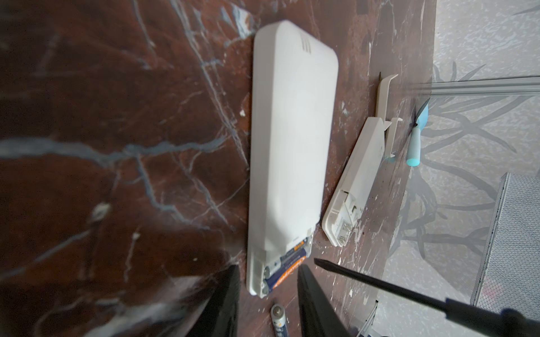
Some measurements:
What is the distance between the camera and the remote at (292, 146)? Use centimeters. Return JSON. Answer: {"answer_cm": 8.9}
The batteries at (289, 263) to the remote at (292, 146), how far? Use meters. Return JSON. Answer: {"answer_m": 0.065}
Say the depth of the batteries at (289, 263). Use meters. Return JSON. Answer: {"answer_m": 0.110}
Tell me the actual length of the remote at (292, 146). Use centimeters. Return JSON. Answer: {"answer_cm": 11.8}
